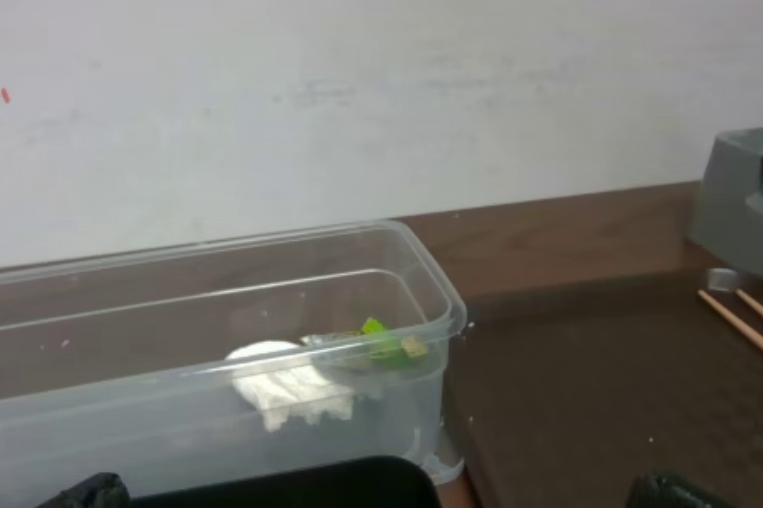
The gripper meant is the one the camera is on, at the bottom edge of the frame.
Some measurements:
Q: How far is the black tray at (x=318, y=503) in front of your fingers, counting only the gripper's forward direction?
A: roughly 12.8 centimetres
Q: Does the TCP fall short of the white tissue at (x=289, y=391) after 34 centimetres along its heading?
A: no
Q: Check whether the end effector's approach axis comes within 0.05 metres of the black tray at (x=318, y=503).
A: no
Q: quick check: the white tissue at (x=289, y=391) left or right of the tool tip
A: left
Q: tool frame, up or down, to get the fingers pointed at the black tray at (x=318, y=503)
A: down
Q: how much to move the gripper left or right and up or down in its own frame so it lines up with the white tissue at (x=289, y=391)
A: left: 4.1 centimetres / down: 7.7 centimetres
